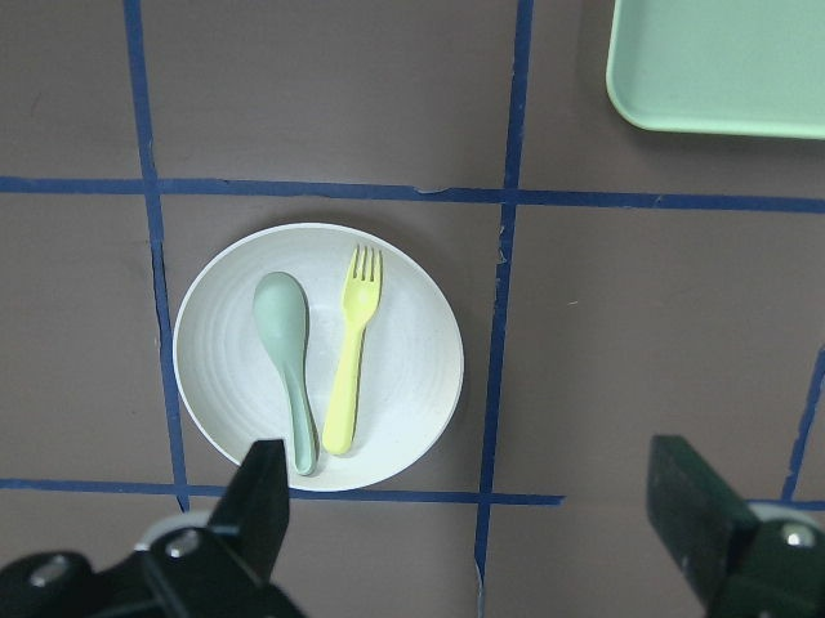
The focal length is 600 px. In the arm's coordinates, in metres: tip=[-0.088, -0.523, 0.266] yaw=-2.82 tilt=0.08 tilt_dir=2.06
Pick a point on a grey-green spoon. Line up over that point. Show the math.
Grey-green spoon: at (284, 323)
Spot straight below the gripper: (442, 253)
Gap right in the image ≈ -0.109 m
Gap up in the image ≈ -0.043 m
Image right, in the arm's axes = (cos(yaw), sin(yaw)) = (cos(-2.82), sin(-2.82)) = (-0.949, -0.316)
Image up, in the arm's axes = (-sin(yaw), cos(yaw)) = (0.316, -0.949)
Move = gap right × image right + gap up × image up = -0.109 × (-0.949, -0.316) + (-0.043) × (0.316, -0.949) = (0.090, 0.075) m
Goal = tip + move = (-0.088, -0.523) + (0.090, 0.075) = (0.002, -0.448) m
Length of the move = √(0.090² + 0.075²) = 0.117 m
Lined up before moving (within 0.02 m)? 0.117 ≥ 0.02, so no
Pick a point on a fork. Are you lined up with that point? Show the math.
Fork: at (344, 374)
Spot straight below the gripper: (442, 253)
Gap right in the image ≈ -0.071 m
Gap up in the image ≈ -0.083 m
Image right, in the arm's axes = (cos(yaw), sin(yaw)) = (cos(-2.82), sin(-2.82)) = (-0.949, -0.316)
Image up, in the arm's axes = (-sin(yaw), cos(yaw)) = (0.316, -0.949)
Move = gap right × image right + gap up × image up = -0.071 × (-0.949, -0.316) + (-0.083) × (0.316, -0.949) = (0.041, 0.101) m
Goal = tip + move = (-0.088, -0.523) + (0.041, 0.101) = (-0.047, -0.422) m
Length of the move = √(0.041² + 0.101²) = 0.109 m
Lined up (within 0.02 m)? 0.109 ≥ 0.02, so no
